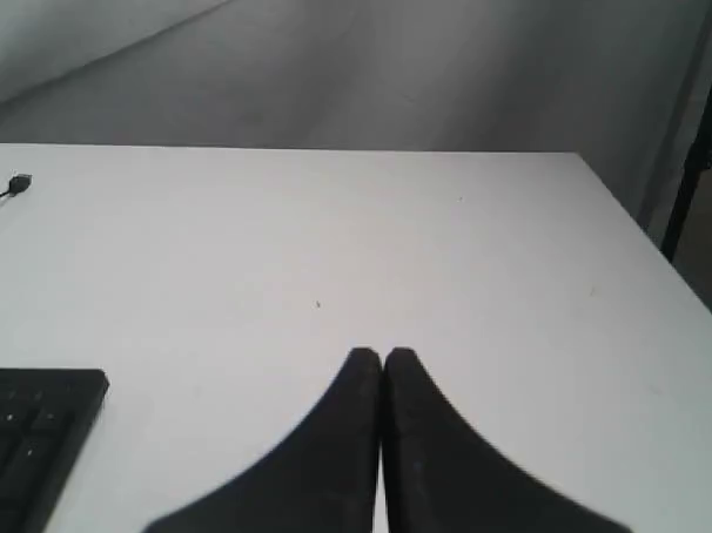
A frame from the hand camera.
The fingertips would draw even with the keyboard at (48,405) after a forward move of 158 millimetres.
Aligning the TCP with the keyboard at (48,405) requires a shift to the left.
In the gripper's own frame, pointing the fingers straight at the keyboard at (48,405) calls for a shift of 168 millimetres left and 103 millimetres down.
